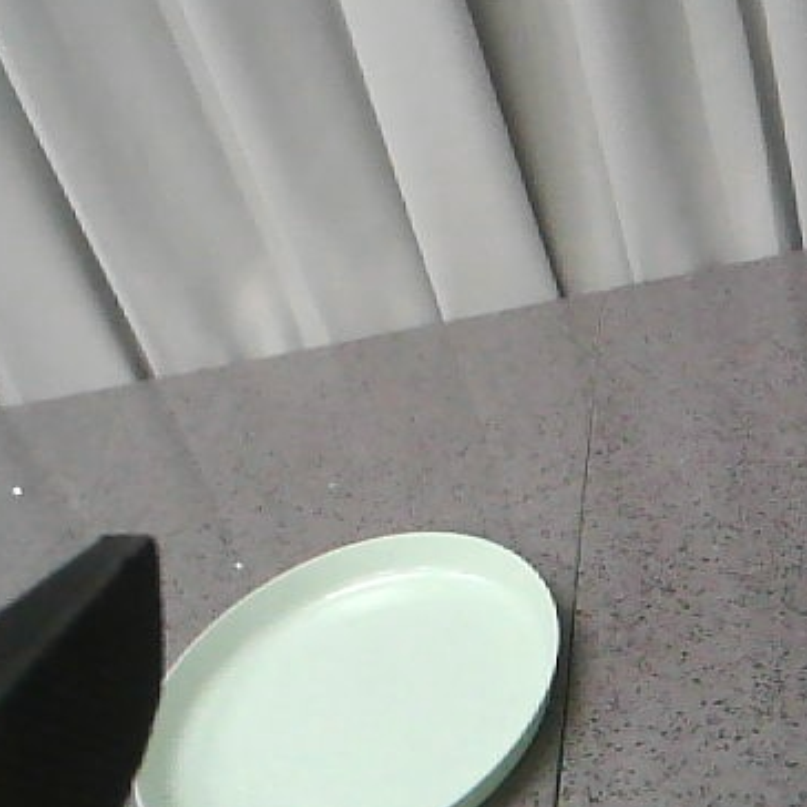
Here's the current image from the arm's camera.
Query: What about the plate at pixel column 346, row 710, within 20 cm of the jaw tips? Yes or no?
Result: No.
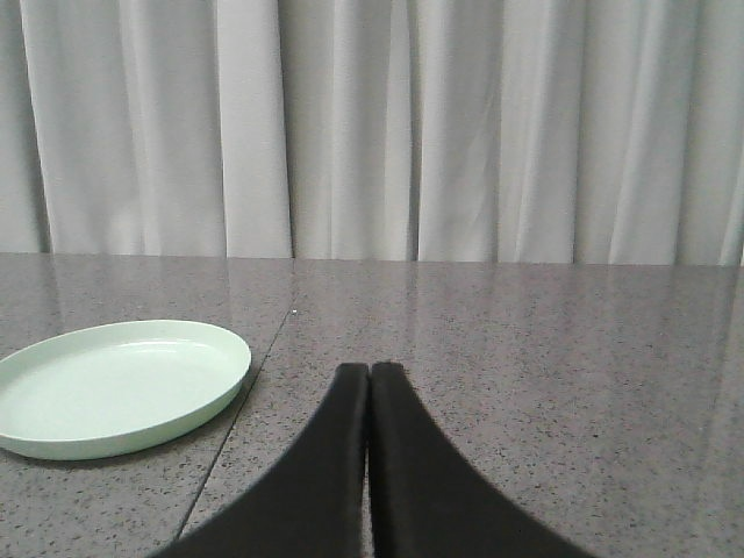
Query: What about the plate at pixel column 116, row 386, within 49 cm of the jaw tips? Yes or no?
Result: Yes.
